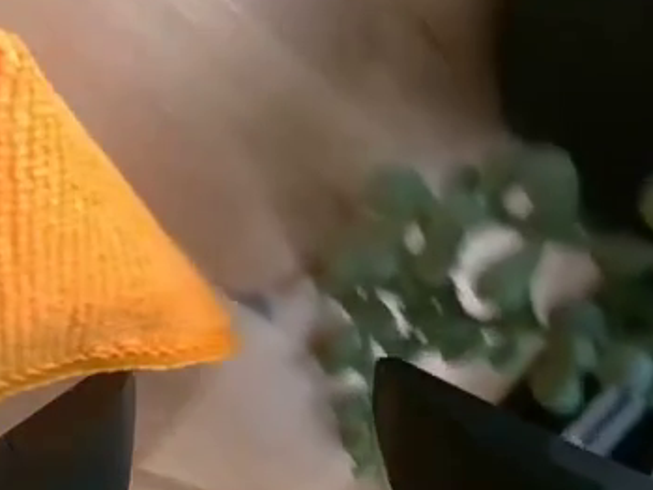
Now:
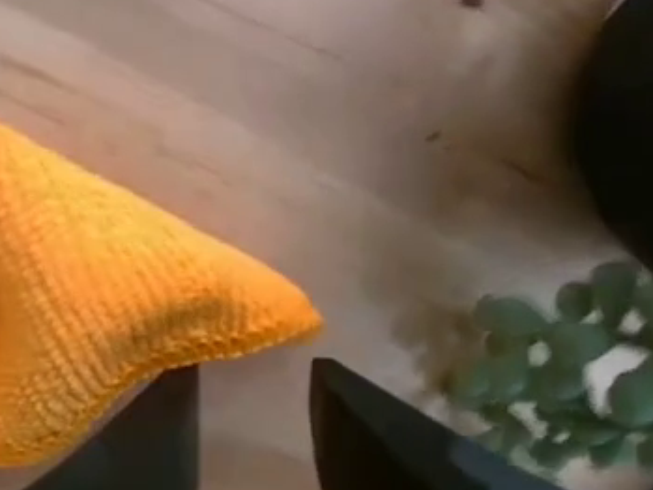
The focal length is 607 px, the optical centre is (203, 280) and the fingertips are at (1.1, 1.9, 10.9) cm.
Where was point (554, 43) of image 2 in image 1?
out of view
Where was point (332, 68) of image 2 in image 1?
out of view
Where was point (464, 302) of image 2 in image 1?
[351, 177]
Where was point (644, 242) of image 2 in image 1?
[542, 124]
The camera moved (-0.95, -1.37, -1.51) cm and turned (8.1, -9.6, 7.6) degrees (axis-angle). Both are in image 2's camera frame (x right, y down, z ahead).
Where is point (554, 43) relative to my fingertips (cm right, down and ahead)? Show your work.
Same point in image 1: out of view, so can't triangulate
Depth by eye ≈ 12.3 cm
Right of the camera = (x - centre x) × depth / focal length = (554 - 203) × 12.3 / 607 = 7.1 cm
Down from the camera = (y - centre y) × depth / focal length = (43 - 280) × 12.3 / 607 = -4.8 cm
From the fingertips = (right, down, depth) - fingertips = (7.1, -4.8, 12.3) - (1.1, 1.9, 10.9) = (6.0, -6.7, 1.4) cm
Between the fingers? no
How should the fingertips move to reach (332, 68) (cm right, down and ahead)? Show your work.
Same point in image 1: out of view, so can't triangulate
Depth by eye ≈ 11.3 cm
Right of the camera = (x - centre x) × depth / focal length = (332 - 203) × 11.3 / 607 = 2.4 cm
Down from the camera = (y - centre y) × depth / focal length = (68 - 280) × 11.3 / 607 = -3.9 cm
From the fingertips = (right, down, depth) - fingertips = (2.4, -3.9, 11.3) - (1.1, 1.9, 10.9) = (1.3, -5.8, 0.4) cm
Between the fingers? no
